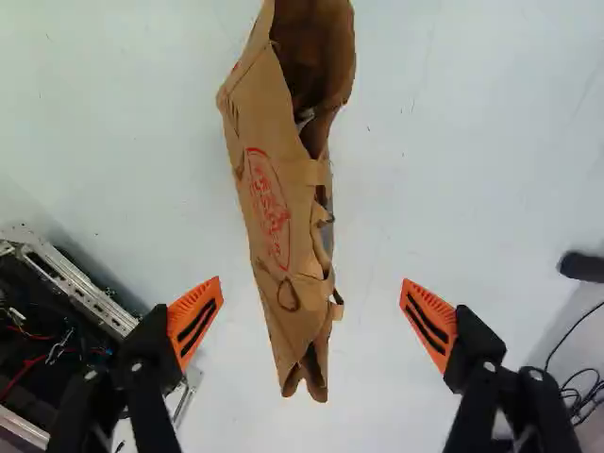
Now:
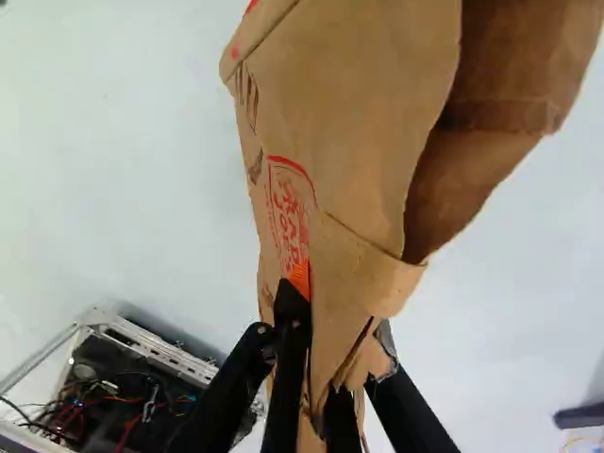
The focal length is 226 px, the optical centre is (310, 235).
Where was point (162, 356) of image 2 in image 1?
[87, 299]
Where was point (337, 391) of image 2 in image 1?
moved
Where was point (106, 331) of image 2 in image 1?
[28, 254]
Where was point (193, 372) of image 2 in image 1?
[118, 325]
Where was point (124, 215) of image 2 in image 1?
[90, 133]
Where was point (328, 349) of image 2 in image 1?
moved
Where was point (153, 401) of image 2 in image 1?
[63, 344]
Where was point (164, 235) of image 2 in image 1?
[130, 170]
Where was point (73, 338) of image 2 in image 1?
out of view
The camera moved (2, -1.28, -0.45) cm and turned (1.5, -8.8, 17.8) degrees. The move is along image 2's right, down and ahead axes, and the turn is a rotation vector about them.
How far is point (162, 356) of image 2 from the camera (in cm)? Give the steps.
Same point in image 1: (87, 299)
Lens distortion: small
Corrected for the turn = (87, 299) rotated by (-1.5, 8.8, -17.8) degrees = (171, 351)
Shift in x = 171 - 162 = 9 px, too small to triangulate
Depth ≈ 55.8 cm
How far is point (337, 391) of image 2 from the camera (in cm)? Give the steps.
Same point in image 1: it moved, so can't triangulate
Depth ≈ 9.4 cm
